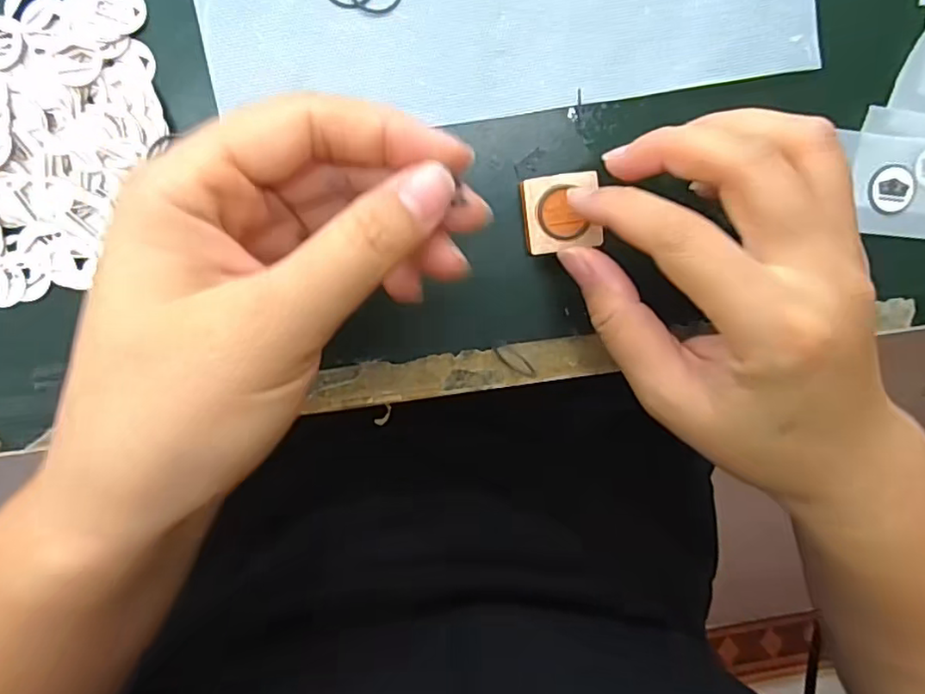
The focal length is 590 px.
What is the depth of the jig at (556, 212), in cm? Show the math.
Edge pixels: (520, 196), (598, 185)
Real span: about 3.0 cm
Span in pixels = sqrt((598 - 520)^2 + (196 - 185)^2) = 79 px
Distance = focal length * real span / span in pixels = 590 * 3.0 / 79 = 22.4 cm
